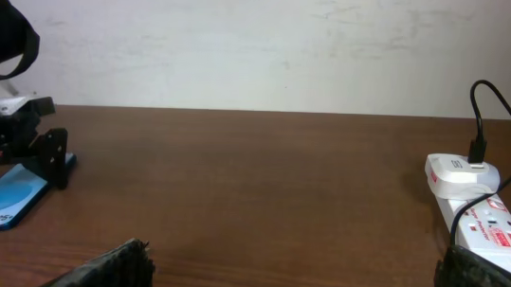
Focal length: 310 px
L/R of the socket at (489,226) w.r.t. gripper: right
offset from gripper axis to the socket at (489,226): 19.1 cm to the right / 13.0 cm down
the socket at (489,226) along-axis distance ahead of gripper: 17.3 cm
